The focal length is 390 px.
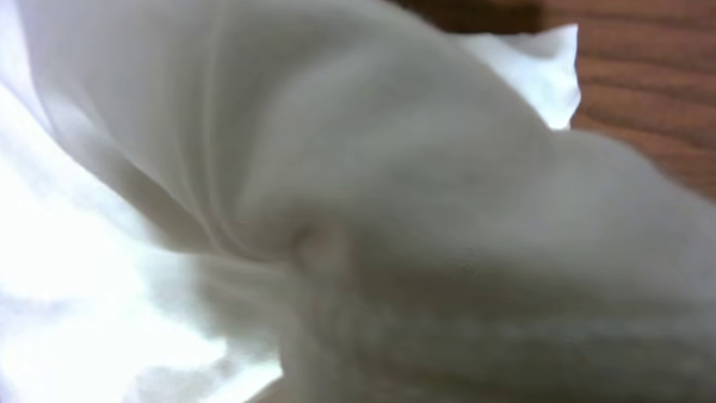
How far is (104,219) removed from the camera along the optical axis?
0.598 feet

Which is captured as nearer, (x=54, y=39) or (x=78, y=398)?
(x=54, y=39)

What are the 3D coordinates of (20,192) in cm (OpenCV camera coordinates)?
(-15.2, -0.4, 17.7)

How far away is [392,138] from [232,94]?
0.242ft

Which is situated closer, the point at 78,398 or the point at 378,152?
the point at 378,152

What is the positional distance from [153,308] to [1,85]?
11.6cm

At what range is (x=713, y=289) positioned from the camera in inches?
7.04

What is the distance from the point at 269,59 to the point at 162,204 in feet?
0.270

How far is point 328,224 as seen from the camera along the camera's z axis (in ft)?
0.538

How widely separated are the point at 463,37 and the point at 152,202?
158mm

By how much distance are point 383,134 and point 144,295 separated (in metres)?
0.136

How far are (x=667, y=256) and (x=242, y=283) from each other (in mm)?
204

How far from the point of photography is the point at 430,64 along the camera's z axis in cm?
17.0

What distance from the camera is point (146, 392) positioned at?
0.192 m

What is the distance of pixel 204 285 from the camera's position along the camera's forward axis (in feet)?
0.611

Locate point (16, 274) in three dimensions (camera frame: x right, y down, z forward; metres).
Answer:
(-0.156, 0.034, 0.179)

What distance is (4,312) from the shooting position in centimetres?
17.9

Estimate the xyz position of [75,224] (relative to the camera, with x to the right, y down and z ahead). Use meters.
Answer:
(-0.131, 0.011, 0.181)

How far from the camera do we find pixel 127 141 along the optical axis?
6.96 inches

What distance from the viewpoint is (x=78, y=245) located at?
0.182 m

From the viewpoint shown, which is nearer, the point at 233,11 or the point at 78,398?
the point at 233,11
